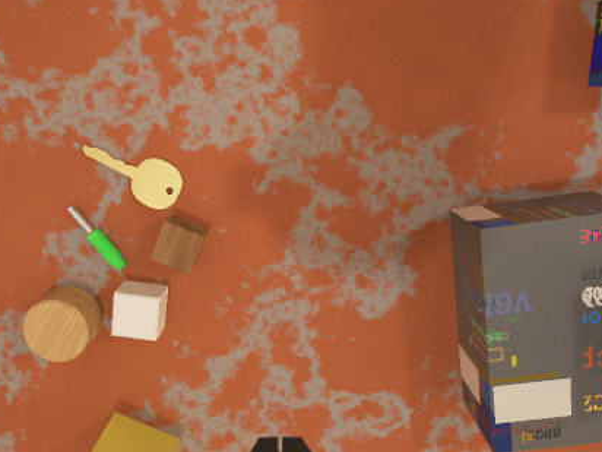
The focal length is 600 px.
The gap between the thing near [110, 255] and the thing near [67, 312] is 2 centimetres.
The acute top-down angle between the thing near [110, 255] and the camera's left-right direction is 52°.
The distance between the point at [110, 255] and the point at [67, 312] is 4 centimetres.
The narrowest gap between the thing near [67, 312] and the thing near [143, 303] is 1 centimetre.
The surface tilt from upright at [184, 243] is 90°.
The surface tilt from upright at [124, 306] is 90°.
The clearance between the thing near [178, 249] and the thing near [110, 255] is 2 centimetres.
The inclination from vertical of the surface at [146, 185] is 90°.
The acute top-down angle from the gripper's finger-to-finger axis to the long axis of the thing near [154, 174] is 28°.
